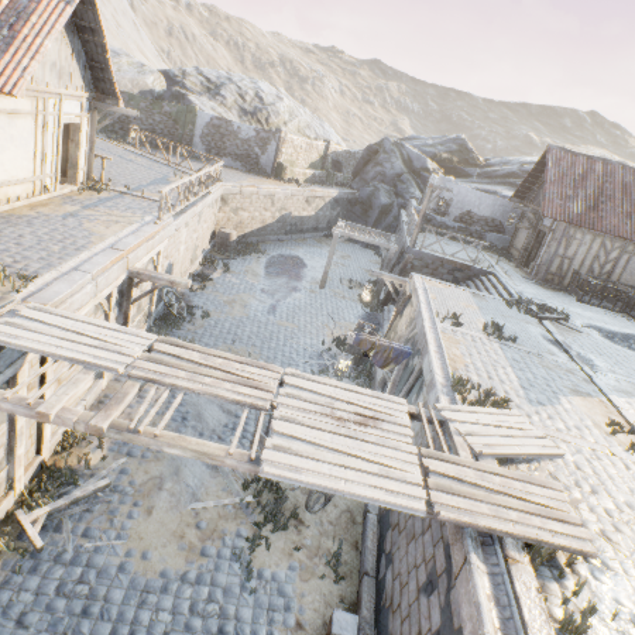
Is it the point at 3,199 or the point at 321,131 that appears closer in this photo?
the point at 3,199

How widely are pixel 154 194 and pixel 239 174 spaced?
11753mm

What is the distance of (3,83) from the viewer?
9547mm

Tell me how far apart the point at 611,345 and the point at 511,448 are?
32.2 ft

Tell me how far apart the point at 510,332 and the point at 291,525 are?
27.0ft

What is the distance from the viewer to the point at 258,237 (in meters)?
27.2

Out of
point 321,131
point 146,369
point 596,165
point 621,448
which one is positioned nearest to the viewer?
point 146,369

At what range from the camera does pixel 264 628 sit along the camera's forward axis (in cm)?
727

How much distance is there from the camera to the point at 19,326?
260 inches

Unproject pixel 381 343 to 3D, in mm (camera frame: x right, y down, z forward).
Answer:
(1505, 577, 10619)

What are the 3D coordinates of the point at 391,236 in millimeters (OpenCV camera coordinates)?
(3913, -4363, 23661)

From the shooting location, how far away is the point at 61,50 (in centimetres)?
1215

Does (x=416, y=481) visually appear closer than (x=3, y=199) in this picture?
Yes

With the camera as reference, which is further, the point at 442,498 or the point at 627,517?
the point at 627,517

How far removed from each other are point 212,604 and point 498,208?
2475 centimetres

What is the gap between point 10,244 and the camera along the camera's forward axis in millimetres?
9786

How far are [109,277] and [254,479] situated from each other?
17.7ft

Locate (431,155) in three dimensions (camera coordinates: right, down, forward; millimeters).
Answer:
(10038, -14404, 39213)

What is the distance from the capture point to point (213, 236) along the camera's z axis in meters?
24.1

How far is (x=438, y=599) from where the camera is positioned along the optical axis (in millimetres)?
5910

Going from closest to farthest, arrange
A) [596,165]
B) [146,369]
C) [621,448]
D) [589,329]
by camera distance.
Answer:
[146,369] < [621,448] < [589,329] < [596,165]

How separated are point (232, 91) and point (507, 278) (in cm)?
2912

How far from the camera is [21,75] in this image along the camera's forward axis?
381 inches
